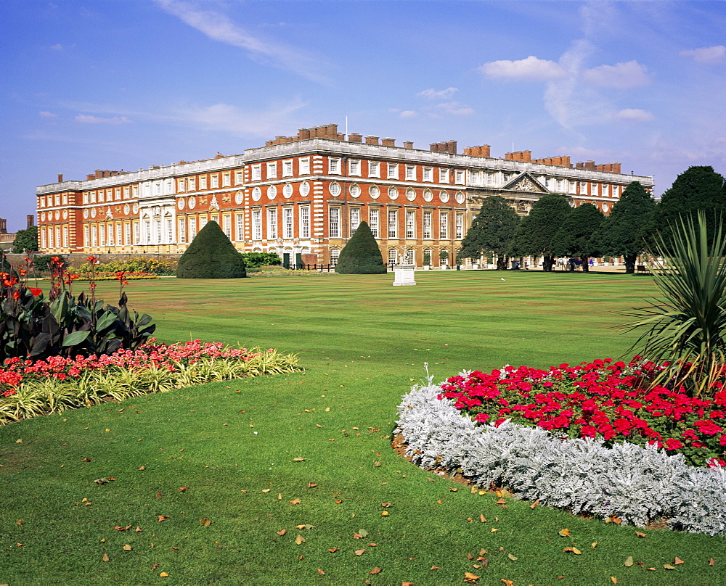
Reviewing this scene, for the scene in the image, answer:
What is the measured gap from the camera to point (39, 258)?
6291cm

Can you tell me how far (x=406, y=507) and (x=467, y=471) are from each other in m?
0.77

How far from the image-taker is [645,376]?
7285mm

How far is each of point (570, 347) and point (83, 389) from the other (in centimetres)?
847

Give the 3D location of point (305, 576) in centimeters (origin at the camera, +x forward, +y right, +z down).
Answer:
(434, -36, 179)

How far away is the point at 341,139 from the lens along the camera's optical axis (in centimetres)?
7344

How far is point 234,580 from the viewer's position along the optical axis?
429cm

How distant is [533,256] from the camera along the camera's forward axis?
7044cm

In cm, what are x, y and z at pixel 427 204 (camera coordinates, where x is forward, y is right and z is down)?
(7875, 743, -1008)

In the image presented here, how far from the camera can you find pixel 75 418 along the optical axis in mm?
7957

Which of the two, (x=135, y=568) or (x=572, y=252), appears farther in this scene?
(x=572, y=252)

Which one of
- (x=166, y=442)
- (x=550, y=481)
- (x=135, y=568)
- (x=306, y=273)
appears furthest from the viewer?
(x=306, y=273)

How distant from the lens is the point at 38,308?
34.8 feet

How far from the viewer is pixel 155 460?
6438 millimetres

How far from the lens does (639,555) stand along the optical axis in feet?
15.1

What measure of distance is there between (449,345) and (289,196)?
2365 inches

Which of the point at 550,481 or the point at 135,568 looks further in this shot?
the point at 550,481

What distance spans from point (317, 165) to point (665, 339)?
63.7 metres

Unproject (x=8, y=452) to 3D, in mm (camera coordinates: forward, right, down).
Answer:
(6715, -3456, 1560)

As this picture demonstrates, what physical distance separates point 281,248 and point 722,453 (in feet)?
222

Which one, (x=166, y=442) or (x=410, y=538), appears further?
(x=166, y=442)

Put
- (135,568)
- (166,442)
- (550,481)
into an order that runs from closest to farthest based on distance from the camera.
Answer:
1. (135,568)
2. (550,481)
3. (166,442)

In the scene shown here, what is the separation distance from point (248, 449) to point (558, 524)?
3.05 m
